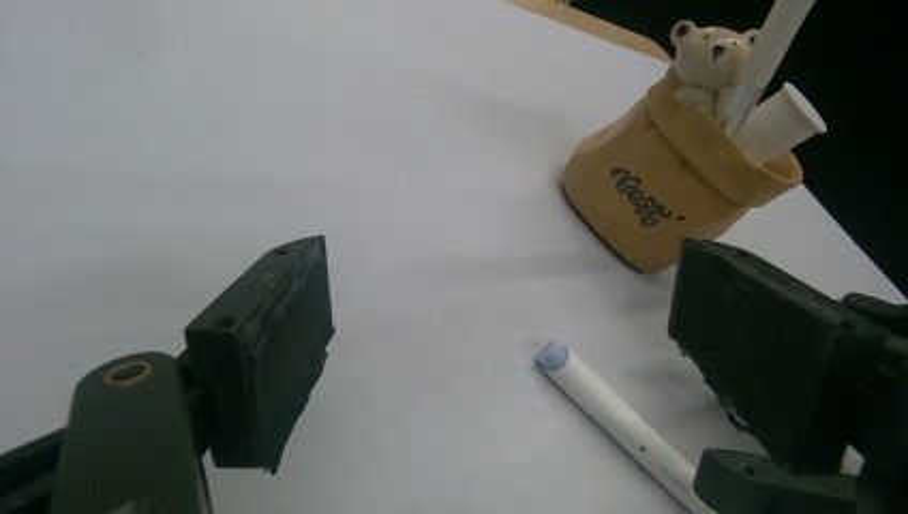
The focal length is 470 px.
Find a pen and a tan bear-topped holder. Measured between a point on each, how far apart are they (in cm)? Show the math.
Pen: at (765, 48), depth ≈ 17.0 cm
Tan bear-topped holder: at (662, 183), depth ≈ 21.1 cm
Gap across the image ≈ 4.8 cm
Depth gap = 21.1 - 17.0 = 4.1 cm
Distance = √(gap across the image² + depth gap²) = √(4.8² + 4.1²) = 6.3 cm
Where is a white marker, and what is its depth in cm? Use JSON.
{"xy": [579, 380], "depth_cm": 16.7}
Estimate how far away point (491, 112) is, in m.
0.27
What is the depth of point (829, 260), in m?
0.41
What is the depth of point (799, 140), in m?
0.20
